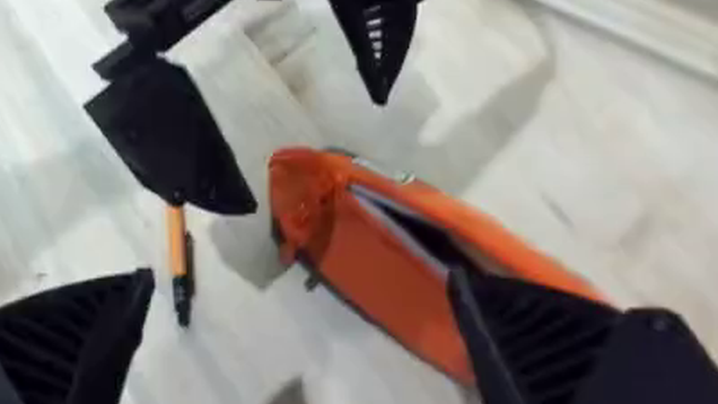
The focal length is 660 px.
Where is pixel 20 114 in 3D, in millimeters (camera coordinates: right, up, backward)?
(-263, 69, -491)

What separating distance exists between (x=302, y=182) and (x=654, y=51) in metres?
0.27

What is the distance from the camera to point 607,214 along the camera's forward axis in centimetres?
44.5

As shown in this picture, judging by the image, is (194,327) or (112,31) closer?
(194,327)

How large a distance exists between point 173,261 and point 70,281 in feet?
0.26

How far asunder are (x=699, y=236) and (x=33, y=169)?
0.46 meters

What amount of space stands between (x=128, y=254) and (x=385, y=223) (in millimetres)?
202

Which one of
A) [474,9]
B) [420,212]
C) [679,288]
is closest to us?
[420,212]

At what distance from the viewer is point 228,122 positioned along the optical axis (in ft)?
1.57

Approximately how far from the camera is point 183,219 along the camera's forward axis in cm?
45.4

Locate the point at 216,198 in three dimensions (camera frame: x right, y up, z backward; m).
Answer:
(-0.069, 0.002, -0.314)

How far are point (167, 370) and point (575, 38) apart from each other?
0.37 m

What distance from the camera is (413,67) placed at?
19.18 inches

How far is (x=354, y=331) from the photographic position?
426 millimetres

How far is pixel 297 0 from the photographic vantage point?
0.51 m

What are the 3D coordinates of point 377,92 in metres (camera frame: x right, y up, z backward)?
(0.010, 0.062, -0.377)

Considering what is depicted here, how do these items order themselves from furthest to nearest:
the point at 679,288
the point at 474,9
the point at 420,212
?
the point at 474,9 > the point at 679,288 > the point at 420,212

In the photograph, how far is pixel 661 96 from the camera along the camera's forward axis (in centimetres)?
47.1

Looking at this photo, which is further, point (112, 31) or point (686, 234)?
point (112, 31)

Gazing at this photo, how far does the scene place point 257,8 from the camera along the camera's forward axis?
20.09 inches

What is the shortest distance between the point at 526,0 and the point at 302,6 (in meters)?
0.17

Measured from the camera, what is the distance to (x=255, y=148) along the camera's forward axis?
47.2 cm

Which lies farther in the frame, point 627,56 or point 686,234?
point 627,56
